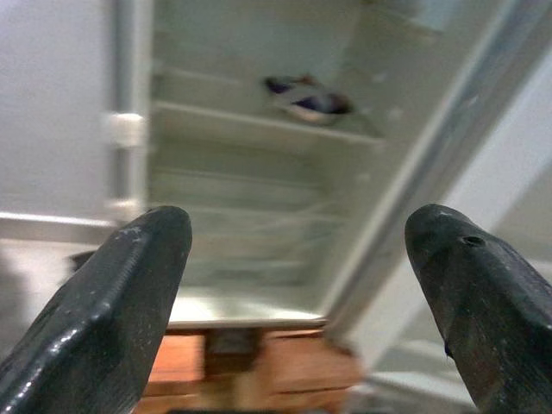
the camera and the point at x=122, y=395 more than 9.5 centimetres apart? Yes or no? No
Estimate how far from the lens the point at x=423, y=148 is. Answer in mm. 506 millimetres
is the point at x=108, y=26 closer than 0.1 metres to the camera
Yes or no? No
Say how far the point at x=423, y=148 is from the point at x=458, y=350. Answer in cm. 47.6 centimetres
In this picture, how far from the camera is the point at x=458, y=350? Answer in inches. 3.0 inches
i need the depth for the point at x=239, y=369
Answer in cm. 87.4 centimetres
